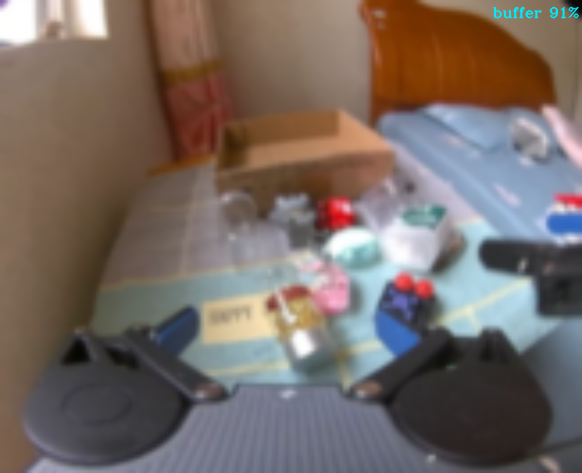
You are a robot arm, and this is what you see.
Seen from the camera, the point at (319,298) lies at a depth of 24.5 centimeters.
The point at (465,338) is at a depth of 8.3 centimeters.
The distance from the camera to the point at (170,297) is 28.2 centimeters.
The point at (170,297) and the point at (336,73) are 129.4 centimeters apart.
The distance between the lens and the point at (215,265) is 31.5 centimeters.
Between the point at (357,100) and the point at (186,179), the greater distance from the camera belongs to the point at (357,100).
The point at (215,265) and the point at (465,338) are 27.9 centimeters apart.
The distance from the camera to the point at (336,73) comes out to 112.9 centimeters.
